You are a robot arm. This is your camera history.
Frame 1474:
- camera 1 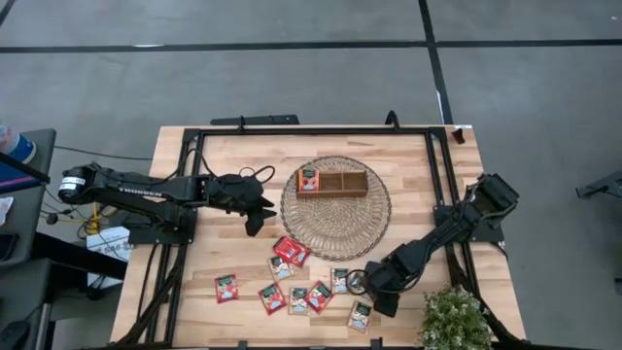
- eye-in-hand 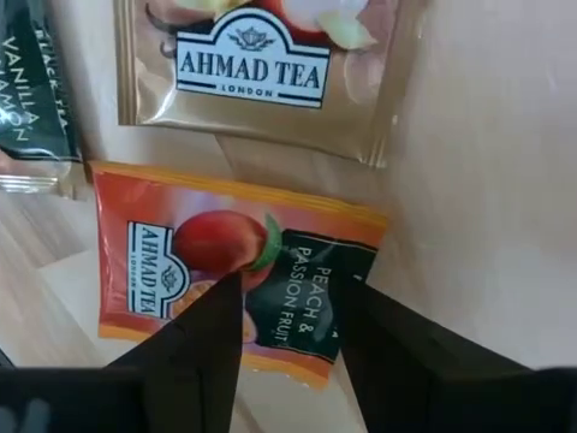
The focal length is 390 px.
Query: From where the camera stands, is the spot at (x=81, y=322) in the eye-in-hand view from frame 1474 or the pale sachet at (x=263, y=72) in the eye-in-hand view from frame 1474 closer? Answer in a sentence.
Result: Between the spot at (x=81, y=322) in the eye-in-hand view from frame 1474 and the pale sachet at (x=263, y=72) in the eye-in-hand view from frame 1474, the one that comes first in depth is the pale sachet at (x=263, y=72) in the eye-in-hand view from frame 1474.
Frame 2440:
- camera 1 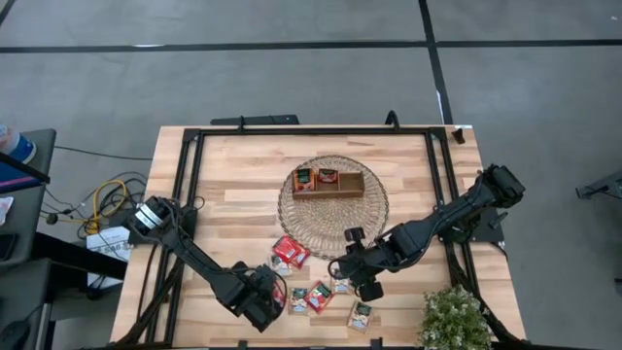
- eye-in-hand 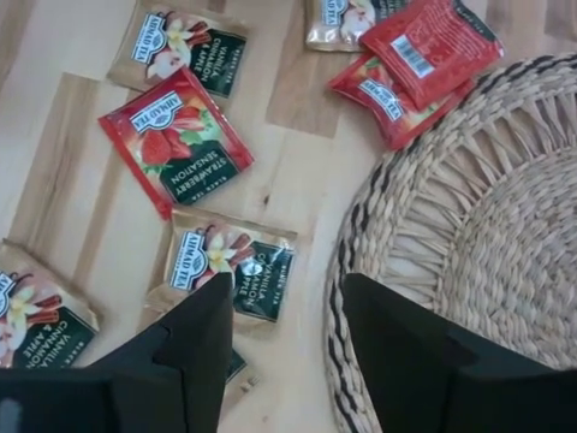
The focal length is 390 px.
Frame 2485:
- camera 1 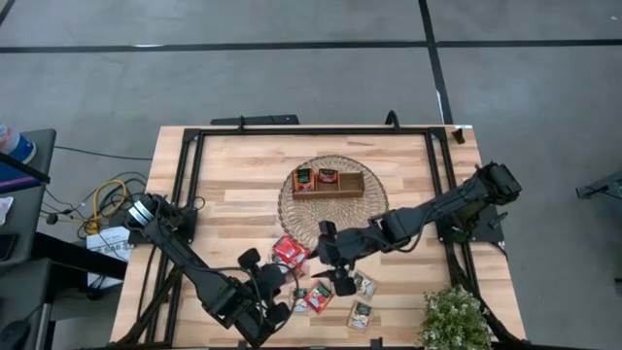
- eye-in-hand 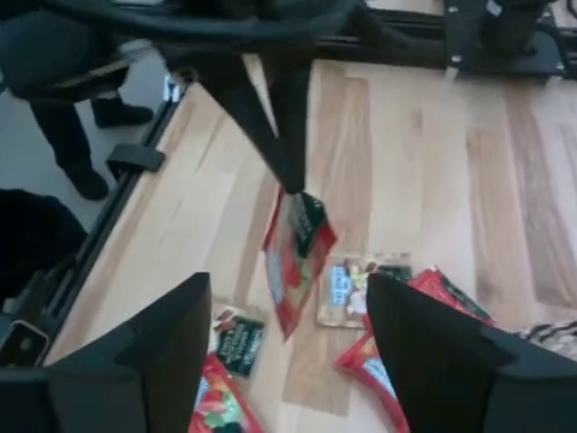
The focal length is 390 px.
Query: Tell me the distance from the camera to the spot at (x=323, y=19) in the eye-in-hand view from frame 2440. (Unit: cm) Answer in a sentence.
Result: The camera's distance to the spot at (x=323, y=19) in the eye-in-hand view from frame 2440 comes out to 26.0 cm.
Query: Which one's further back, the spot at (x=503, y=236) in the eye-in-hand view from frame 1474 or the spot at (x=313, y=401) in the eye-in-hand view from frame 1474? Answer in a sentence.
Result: Ranking the spot at (x=503, y=236) in the eye-in-hand view from frame 1474 and the spot at (x=313, y=401) in the eye-in-hand view from frame 1474 by depth, the farther comes out as the spot at (x=313, y=401) in the eye-in-hand view from frame 1474.
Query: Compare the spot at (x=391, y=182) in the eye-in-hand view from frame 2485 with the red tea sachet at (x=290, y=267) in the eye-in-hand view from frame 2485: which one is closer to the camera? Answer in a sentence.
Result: Measured from the camera, the closer of the spot at (x=391, y=182) in the eye-in-hand view from frame 2485 and the red tea sachet at (x=290, y=267) in the eye-in-hand view from frame 2485 is the red tea sachet at (x=290, y=267) in the eye-in-hand view from frame 2485.
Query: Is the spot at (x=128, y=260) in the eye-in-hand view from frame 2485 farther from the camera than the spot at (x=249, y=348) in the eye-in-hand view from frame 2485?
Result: yes
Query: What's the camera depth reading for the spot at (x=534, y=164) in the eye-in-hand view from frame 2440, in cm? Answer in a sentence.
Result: Along the camera's viewing axis, the spot at (x=534, y=164) in the eye-in-hand view from frame 2440 is 26.8 cm out.
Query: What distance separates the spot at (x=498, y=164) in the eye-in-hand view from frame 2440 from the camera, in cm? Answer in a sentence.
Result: The estimated depth of the spot at (x=498, y=164) in the eye-in-hand view from frame 2440 from the camera is 26.6 cm.
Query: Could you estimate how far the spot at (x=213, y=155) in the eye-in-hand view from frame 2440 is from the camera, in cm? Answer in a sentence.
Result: Seen from the camera, the spot at (x=213, y=155) in the eye-in-hand view from frame 2440 lies at a depth of 23.2 cm.
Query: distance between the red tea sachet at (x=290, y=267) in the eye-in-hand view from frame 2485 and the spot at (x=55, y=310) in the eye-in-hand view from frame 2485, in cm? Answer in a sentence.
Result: A string stretched from the red tea sachet at (x=290, y=267) in the eye-in-hand view from frame 2485 to the spot at (x=55, y=310) in the eye-in-hand view from frame 2485 would measure 23.8 cm.
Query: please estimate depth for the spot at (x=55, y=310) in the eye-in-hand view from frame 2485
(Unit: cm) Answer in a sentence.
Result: From the lens, the spot at (x=55, y=310) in the eye-in-hand view from frame 2485 is about 30.4 cm away.
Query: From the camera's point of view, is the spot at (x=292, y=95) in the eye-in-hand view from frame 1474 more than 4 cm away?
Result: yes
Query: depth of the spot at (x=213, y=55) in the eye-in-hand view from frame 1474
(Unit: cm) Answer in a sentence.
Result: Relative to the camera, the spot at (x=213, y=55) in the eye-in-hand view from frame 1474 sits at a depth of 7.2 cm.
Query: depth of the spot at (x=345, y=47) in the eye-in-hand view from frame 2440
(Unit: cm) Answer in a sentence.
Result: The picture puts the spot at (x=345, y=47) in the eye-in-hand view from frame 2440 at a depth of 26.1 cm.
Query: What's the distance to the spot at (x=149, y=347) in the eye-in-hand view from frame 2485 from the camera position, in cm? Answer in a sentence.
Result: Measured from the camera, the spot at (x=149, y=347) in the eye-in-hand view from frame 2485 is 6.3 cm away.
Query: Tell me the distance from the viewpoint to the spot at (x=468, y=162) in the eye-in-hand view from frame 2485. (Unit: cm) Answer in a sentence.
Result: The depth of the spot at (x=468, y=162) in the eye-in-hand view from frame 2485 is 40.0 cm.
